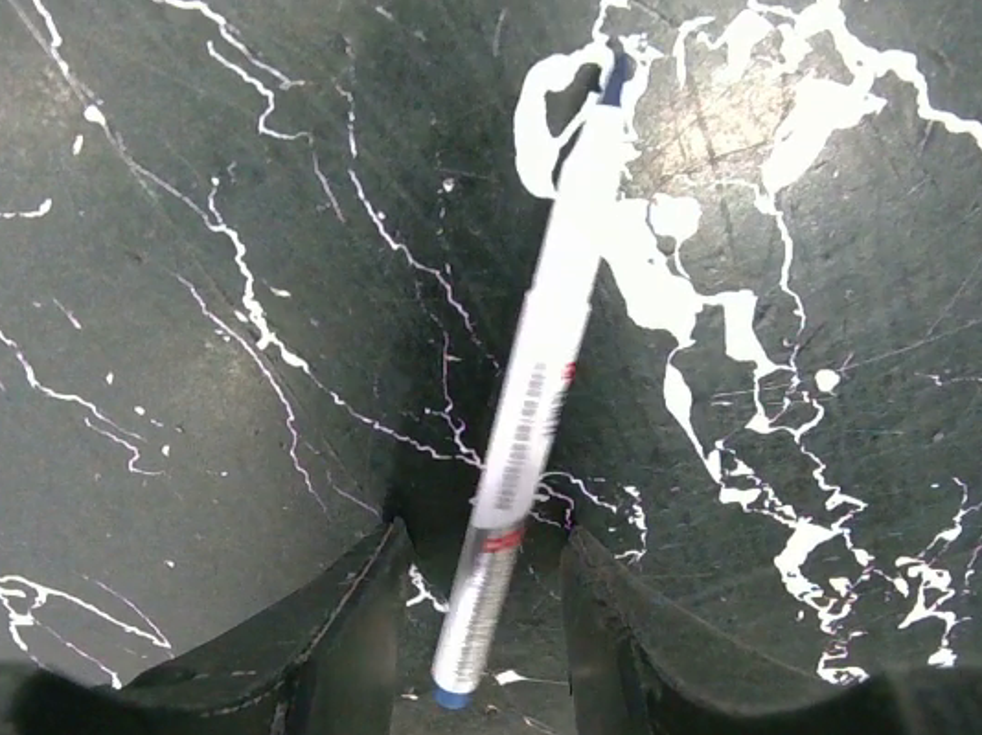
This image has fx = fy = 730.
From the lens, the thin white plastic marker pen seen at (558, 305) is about 11.7 centimeters away.
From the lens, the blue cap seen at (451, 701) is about 17.7 centimeters away.
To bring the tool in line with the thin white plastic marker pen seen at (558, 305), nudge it right.
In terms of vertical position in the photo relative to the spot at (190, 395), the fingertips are further down.
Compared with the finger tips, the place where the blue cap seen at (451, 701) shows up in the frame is lower.
